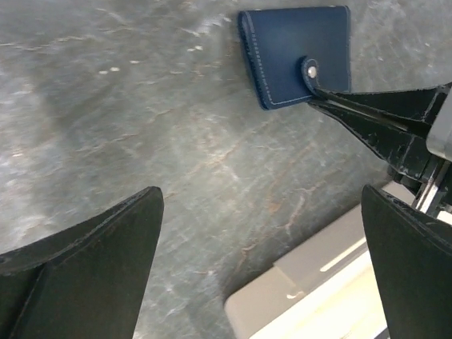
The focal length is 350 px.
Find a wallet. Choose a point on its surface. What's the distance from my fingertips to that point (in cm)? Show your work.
Where the fingertips would meet: pixel (260, 191), depth ≈ 14.9 cm
Wallet: pixel (293, 38), depth ≈ 26.9 cm
Ahead = object depth - fingertip depth = 26.9 - 14.9 = 12.0 cm
Right of the fingertips ≈ 2.4 cm
Down from the fingertips ≈ -10.4 cm
Straight-line distance = √(ahead² + right² + down²) = √(12.0² + 2.4² + (-10.4)²) = 16.1 cm
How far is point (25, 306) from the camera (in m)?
0.063
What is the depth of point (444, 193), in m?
0.179
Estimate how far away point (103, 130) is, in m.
0.232
